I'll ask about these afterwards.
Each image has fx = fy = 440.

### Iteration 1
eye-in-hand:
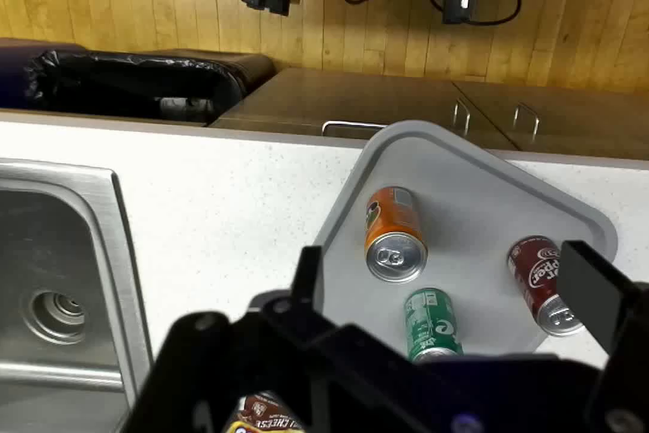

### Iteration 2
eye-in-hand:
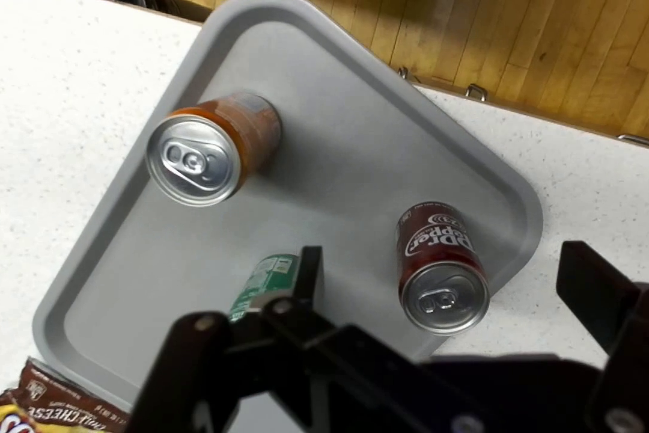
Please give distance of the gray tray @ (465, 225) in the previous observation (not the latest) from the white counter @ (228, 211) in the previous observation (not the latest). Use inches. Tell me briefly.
10.5 inches or so.

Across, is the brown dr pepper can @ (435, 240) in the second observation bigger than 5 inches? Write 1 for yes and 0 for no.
0

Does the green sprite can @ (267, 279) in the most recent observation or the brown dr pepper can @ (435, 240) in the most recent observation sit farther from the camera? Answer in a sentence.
That's the green sprite can.

